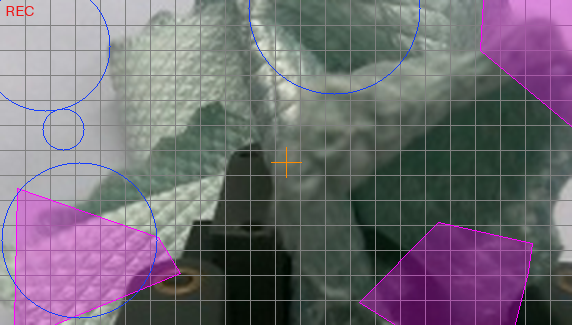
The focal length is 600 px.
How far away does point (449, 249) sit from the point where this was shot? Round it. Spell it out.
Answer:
Seven centimetres.
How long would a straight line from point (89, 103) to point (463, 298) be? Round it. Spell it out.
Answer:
Twelve centimetres.
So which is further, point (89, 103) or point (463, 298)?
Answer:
Point (89, 103).
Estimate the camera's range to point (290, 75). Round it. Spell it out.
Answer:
Eight centimetres.
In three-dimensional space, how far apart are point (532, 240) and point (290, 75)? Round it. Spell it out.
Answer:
Four centimetres.
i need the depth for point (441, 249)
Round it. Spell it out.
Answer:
Seven centimetres.
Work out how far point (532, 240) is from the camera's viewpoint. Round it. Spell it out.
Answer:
Seven centimetres.
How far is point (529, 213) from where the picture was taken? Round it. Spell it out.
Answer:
Seven centimetres.
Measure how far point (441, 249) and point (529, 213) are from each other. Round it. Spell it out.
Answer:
One centimetre.
